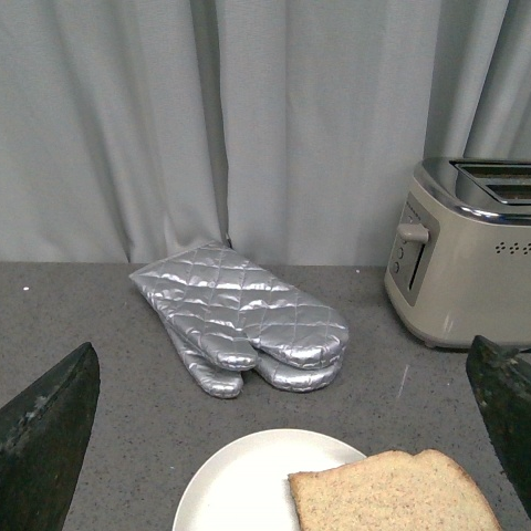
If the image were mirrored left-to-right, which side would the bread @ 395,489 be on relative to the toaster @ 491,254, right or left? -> right
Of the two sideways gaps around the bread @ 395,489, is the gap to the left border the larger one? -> yes
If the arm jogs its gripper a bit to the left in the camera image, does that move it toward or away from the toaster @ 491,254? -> away from
